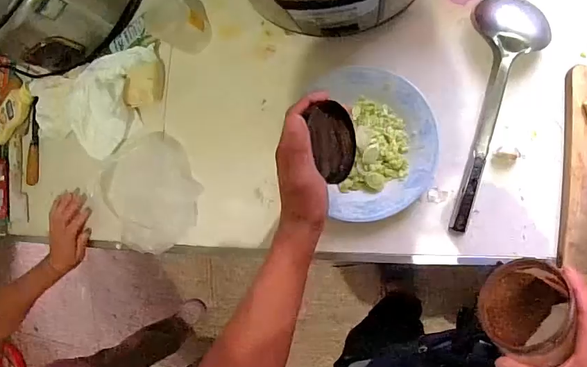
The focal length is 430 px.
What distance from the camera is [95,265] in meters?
1.68

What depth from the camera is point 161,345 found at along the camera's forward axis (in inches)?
50.87

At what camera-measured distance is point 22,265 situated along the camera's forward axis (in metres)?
2.03

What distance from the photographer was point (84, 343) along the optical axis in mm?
1779

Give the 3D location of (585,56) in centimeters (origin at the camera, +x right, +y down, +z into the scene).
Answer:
(41.8, -20.6, 50.8)

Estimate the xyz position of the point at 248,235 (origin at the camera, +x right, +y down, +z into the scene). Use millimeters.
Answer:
(-68, 75, 627)

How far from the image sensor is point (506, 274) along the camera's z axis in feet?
1.09

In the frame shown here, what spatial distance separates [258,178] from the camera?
62.8 cm

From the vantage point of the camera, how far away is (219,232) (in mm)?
630

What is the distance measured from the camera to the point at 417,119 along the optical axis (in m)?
0.53

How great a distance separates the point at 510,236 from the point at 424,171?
15.5 centimetres

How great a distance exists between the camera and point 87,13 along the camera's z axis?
1.988 ft

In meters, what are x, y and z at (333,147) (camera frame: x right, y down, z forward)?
(0.042, -0.038, 0.451)
